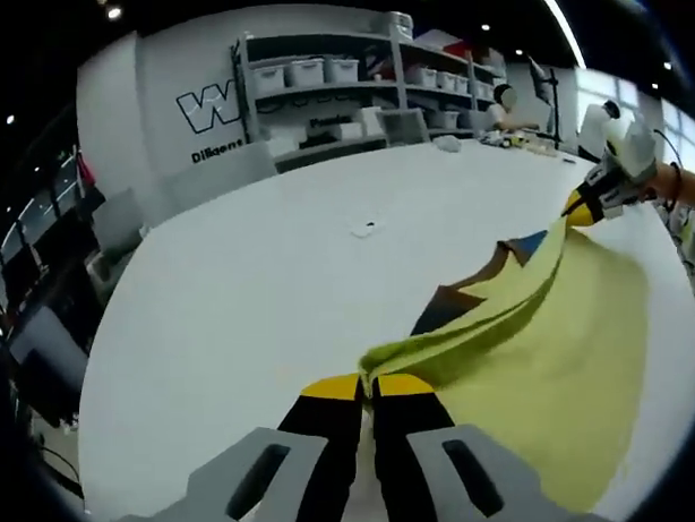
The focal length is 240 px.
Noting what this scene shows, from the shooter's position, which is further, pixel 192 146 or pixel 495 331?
pixel 192 146

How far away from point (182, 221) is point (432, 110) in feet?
11.516

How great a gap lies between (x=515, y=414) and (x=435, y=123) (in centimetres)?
358.1

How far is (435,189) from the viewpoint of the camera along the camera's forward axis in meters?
0.439

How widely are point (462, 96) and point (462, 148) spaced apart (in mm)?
2801

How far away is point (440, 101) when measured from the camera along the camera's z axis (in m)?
2.906

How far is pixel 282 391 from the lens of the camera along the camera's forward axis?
0.149 meters

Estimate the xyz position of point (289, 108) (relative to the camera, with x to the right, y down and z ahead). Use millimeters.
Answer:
(-622, -1595, 2092)

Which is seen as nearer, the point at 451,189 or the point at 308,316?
the point at 308,316

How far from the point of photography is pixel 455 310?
180 mm

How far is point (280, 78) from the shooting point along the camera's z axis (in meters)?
1.469

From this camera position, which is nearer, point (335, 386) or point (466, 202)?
point (335, 386)

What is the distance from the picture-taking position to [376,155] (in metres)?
0.838

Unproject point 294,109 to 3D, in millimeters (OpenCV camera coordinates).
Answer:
(-569, -1600, 2130)

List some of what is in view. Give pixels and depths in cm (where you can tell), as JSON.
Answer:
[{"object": "template", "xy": [465, 299], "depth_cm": 18.5}, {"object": "yellow garment", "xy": [555, 367]}]

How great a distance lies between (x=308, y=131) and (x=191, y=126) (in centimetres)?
125.1

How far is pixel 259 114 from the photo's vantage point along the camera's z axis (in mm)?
1970

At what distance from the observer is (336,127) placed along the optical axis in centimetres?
208.2
